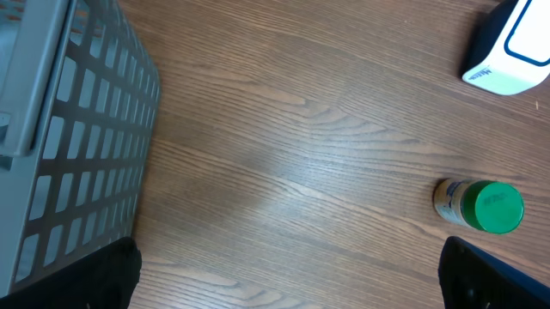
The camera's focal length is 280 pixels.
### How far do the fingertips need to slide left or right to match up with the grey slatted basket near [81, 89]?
12.2 cm left

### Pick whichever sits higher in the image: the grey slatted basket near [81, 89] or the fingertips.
The grey slatted basket near [81, 89]

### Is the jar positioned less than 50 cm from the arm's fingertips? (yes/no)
Yes

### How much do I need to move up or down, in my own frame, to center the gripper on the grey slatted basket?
3.3 cm up

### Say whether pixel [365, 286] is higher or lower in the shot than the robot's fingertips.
Lower

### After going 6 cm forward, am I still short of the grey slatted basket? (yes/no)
Yes

